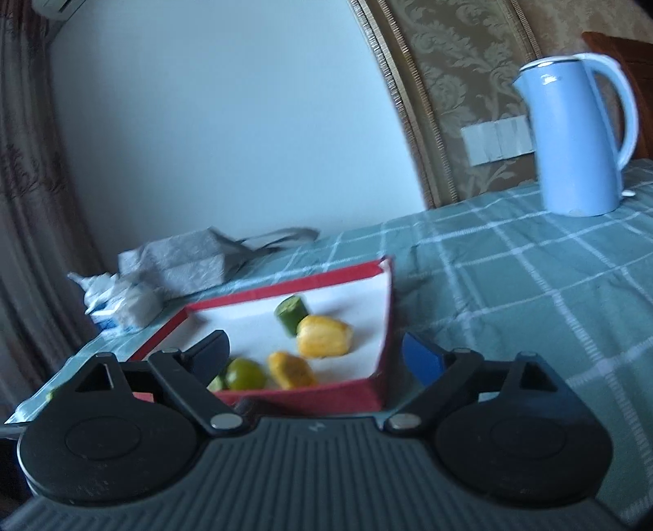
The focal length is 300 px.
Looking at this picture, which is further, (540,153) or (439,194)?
(439,194)

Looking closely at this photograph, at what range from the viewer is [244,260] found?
67.0cm

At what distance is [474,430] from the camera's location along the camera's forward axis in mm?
49

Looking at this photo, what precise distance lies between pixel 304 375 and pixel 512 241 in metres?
0.305

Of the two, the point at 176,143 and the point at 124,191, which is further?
the point at 124,191

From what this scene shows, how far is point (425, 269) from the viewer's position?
1.166 ft

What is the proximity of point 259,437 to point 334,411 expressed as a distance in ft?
0.524

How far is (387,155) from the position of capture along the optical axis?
2.283ft

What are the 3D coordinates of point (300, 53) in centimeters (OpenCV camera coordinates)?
(-3.7, -52.3, 64.2)

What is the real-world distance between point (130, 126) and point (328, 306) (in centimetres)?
94.9

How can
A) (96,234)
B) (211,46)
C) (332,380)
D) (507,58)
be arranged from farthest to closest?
(96,234) → (211,46) → (507,58) → (332,380)

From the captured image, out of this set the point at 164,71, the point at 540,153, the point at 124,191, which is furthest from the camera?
the point at 124,191

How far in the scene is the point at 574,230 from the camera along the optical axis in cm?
28.2

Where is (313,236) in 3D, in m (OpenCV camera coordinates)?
(-0.005, -0.051, 0.657)

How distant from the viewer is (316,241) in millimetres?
652

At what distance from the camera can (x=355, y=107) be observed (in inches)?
26.37

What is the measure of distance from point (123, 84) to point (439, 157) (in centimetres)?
103.2

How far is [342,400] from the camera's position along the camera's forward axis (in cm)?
18.5

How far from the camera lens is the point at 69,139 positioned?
2.939ft

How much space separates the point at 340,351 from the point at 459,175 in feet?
1.747

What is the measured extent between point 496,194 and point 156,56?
1.033m

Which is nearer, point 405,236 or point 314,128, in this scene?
point 405,236

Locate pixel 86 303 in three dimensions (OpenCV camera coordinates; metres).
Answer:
(-0.496, 0.094, 0.516)
